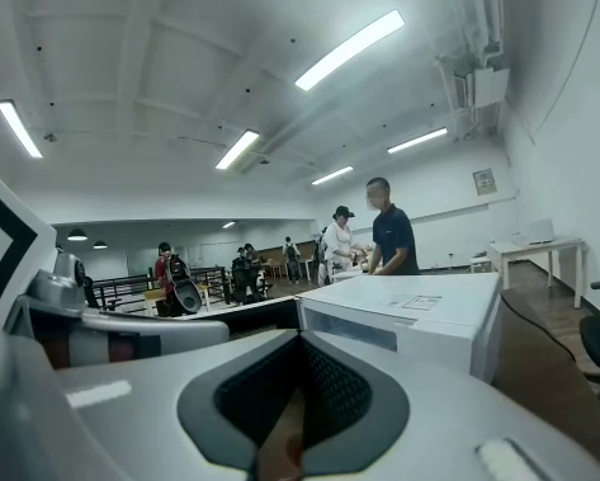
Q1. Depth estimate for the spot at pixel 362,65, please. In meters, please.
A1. 2.08 metres

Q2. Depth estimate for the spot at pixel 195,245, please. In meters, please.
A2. 6.17 metres

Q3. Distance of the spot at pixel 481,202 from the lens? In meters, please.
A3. 3.46 metres

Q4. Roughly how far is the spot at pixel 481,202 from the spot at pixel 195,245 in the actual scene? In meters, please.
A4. 8.37 metres

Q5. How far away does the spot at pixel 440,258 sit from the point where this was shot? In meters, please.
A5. 4.26 metres

